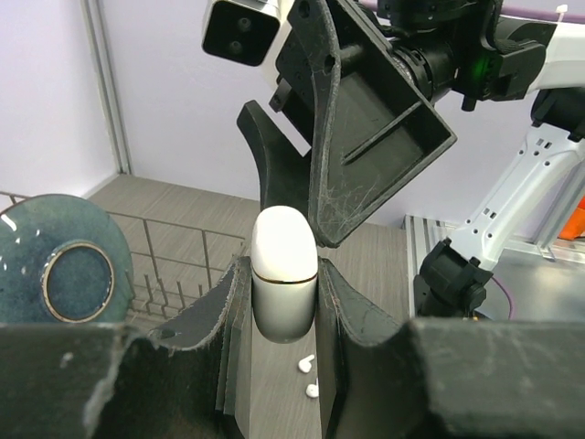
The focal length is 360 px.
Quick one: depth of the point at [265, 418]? approx. 438 mm
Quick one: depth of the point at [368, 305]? approx. 92 mm
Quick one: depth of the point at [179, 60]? approx. 759 mm
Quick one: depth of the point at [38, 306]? approx. 368 mm
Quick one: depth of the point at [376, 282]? approx. 653 mm
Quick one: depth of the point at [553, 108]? approx. 428 mm
